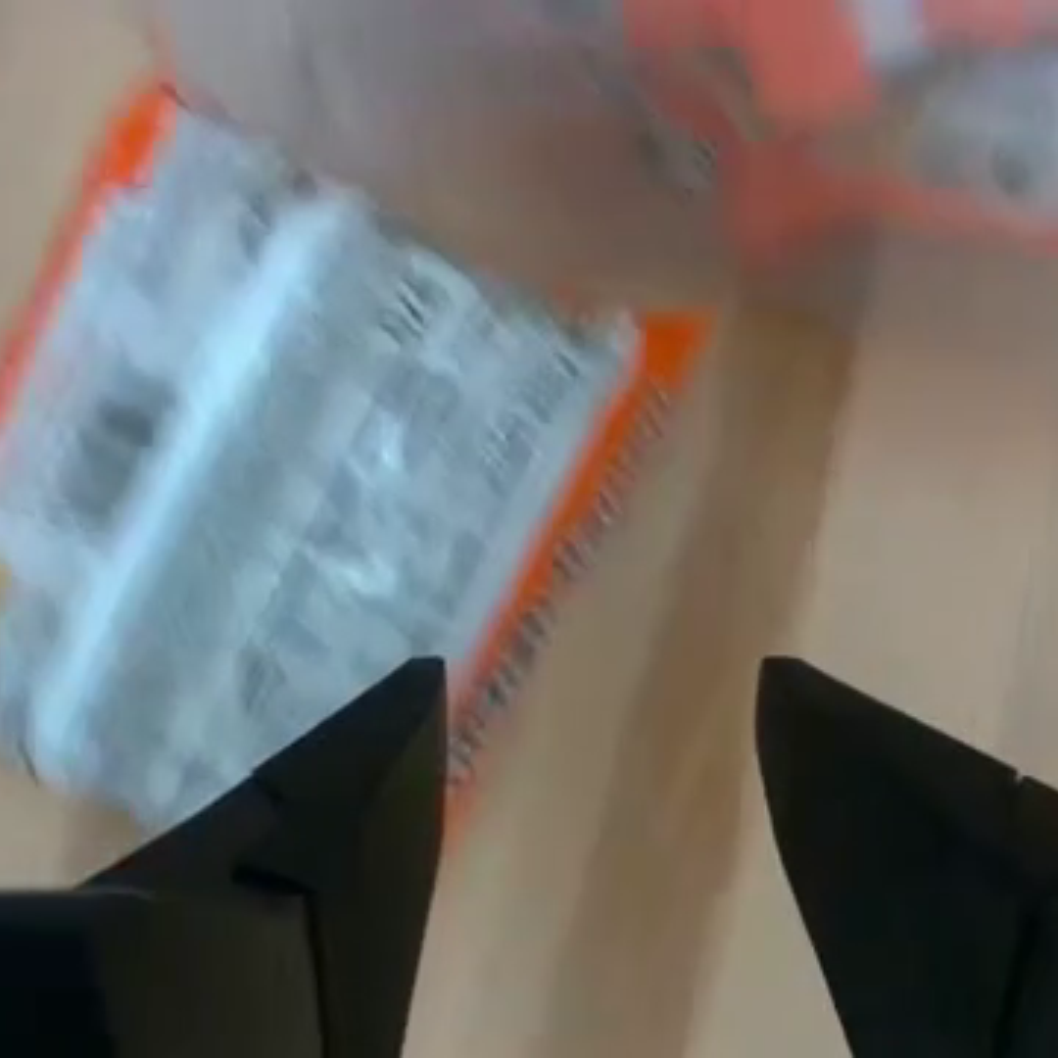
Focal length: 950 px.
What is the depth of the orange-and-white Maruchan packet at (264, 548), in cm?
16.2
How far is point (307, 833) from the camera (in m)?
0.066
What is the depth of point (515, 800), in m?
0.193
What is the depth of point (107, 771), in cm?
15.7
